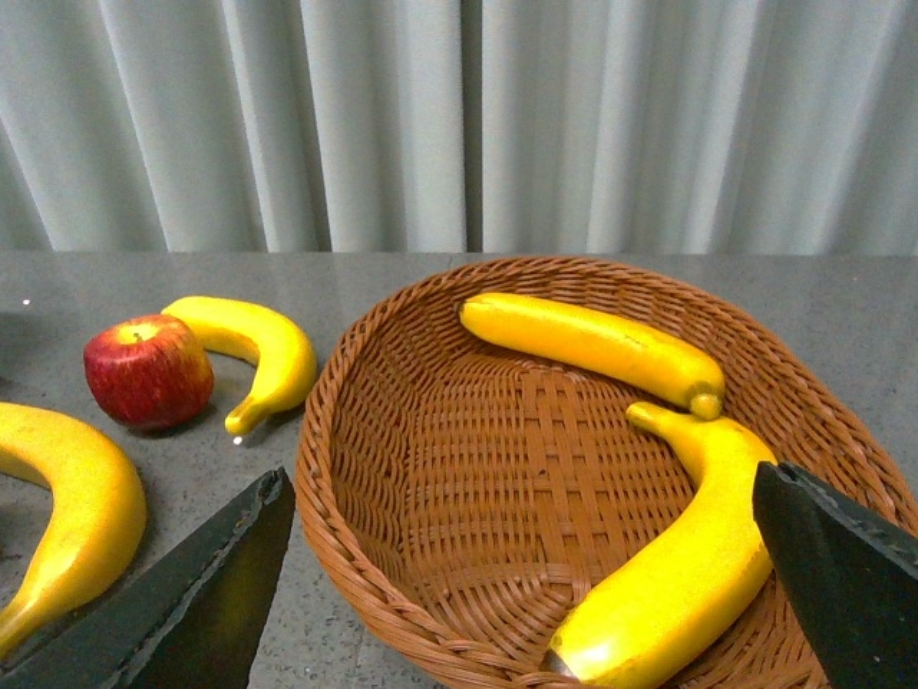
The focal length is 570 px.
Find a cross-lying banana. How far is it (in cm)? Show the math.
Pixel: (588, 346)
Edges: (469, 298), (724, 389)
Apparent size = √((724 − 469)² + (389 − 298)²) = 271 px
True size ≈ 18.0 cm
Distance from the camera = focal length × true size ÷ apparent size = 570 × 18.0 ÷ 271 = 37.9 cm
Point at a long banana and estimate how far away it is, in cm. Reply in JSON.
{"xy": [674, 560], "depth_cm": 22.4}
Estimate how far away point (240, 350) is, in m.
0.435
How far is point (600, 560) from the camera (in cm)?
26.9
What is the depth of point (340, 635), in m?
0.249
